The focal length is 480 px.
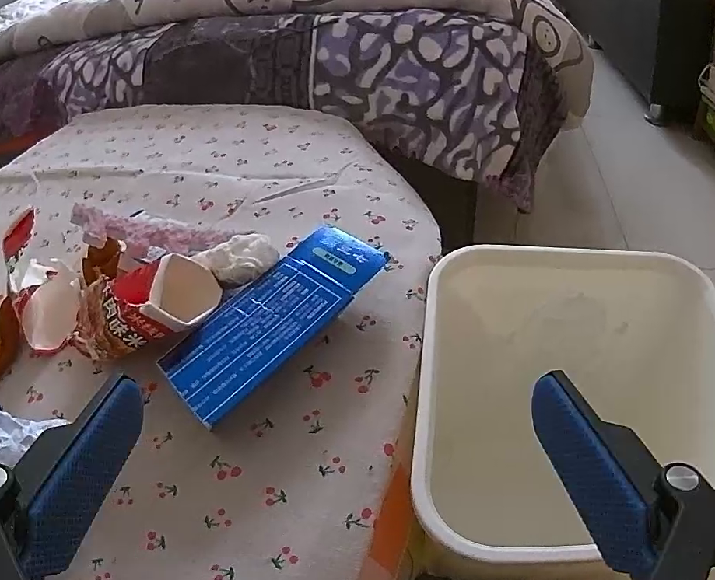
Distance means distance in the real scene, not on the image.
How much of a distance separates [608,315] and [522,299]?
3.12 inches

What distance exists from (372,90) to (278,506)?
1.608 feet

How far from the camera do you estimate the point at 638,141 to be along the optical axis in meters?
0.98

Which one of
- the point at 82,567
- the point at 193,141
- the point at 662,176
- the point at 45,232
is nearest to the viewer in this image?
the point at 82,567

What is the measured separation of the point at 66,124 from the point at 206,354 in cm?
68.8

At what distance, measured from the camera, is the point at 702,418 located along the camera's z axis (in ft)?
0.91

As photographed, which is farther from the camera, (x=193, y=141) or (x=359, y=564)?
(x=193, y=141)

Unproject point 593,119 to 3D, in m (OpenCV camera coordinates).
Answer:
(0.614, -0.426, 1.075)

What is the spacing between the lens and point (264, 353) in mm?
246

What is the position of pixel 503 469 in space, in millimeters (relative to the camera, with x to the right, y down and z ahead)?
(146, 181, 442)

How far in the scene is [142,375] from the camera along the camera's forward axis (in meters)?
0.28

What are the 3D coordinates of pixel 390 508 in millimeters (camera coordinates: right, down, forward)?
(17, 108, 220)

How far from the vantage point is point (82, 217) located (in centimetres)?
27.8

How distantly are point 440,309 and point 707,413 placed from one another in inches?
8.56

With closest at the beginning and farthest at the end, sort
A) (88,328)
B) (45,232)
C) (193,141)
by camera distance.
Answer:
(88,328) → (45,232) → (193,141)

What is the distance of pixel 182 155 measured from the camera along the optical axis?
47.1 centimetres

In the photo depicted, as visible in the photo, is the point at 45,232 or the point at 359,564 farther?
the point at 45,232

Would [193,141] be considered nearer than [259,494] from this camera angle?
No

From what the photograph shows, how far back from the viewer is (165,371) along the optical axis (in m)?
0.24

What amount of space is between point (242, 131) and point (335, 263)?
0.29 metres

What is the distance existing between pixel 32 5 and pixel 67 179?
153.6cm

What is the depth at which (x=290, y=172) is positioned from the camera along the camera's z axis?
1.429 ft

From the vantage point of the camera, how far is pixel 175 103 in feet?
2.02
